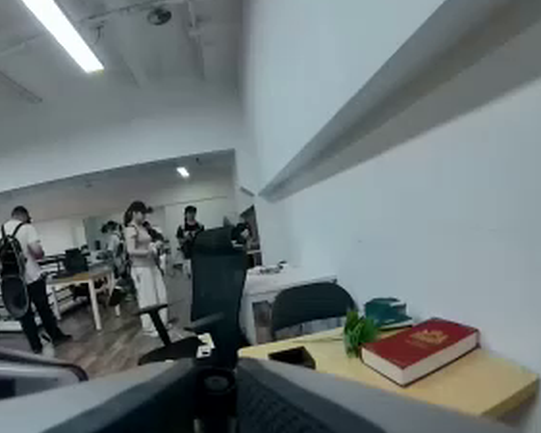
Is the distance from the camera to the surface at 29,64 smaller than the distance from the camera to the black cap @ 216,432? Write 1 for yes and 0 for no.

0

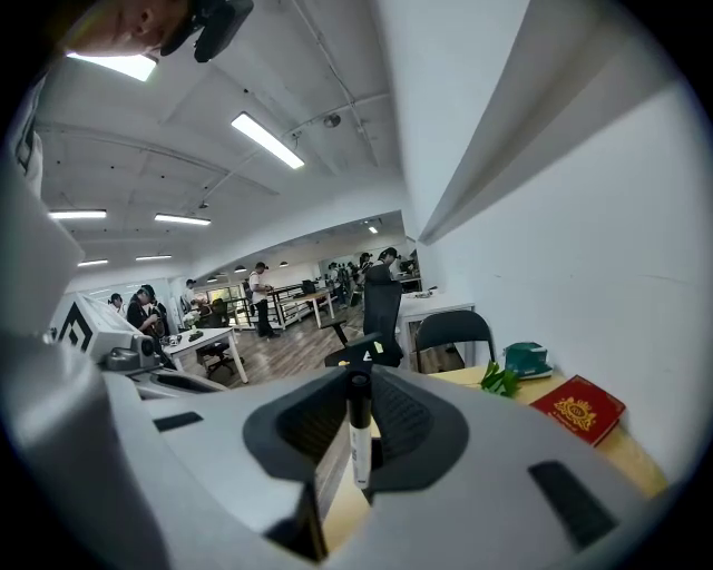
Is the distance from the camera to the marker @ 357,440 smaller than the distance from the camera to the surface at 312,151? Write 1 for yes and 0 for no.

1

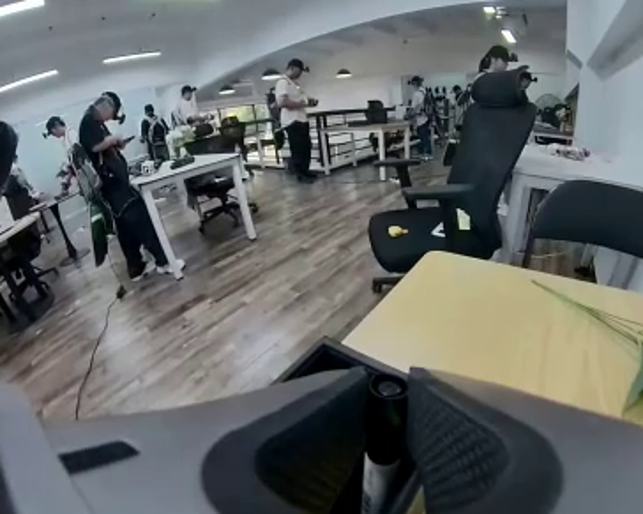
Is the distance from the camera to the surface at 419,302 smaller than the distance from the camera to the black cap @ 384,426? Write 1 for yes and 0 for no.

0

